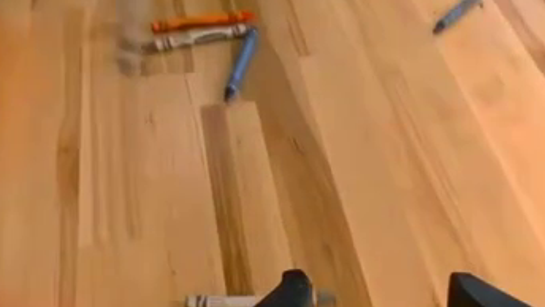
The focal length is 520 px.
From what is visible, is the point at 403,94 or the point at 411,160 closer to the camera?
the point at 411,160

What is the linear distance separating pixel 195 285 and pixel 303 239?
0.08 m

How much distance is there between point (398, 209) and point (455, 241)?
0.05 metres

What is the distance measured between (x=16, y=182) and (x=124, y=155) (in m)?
0.07

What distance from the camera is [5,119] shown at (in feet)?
1.35

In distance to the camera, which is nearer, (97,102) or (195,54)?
(97,102)

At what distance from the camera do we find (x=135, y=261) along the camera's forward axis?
33.5cm

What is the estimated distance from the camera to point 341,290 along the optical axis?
1.053ft

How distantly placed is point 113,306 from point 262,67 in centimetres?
23.3

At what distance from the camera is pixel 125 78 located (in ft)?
1.45

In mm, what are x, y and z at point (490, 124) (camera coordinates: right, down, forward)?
(183, -25, 416)

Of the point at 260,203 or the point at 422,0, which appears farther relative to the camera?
the point at 422,0

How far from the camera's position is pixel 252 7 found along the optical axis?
507 millimetres

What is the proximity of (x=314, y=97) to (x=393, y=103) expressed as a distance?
67 mm

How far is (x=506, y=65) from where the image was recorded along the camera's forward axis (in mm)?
463

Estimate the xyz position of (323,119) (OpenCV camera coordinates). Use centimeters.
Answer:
(4.3, -2.7, 41.6)

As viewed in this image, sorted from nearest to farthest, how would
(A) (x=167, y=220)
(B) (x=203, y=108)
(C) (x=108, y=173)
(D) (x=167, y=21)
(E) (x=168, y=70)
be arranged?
1. (A) (x=167, y=220)
2. (C) (x=108, y=173)
3. (B) (x=203, y=108)
4. (E) (x=168, y=70)
5. (D) (x=167, y=21)

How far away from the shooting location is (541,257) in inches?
13.17

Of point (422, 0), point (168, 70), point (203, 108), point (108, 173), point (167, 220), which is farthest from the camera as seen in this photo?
point (422, 0)

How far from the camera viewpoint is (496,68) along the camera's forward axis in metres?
0.46

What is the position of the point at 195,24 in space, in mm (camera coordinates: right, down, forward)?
(-66, -114, 485)

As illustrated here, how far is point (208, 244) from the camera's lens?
34.3 cm

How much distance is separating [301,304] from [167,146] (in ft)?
1.06
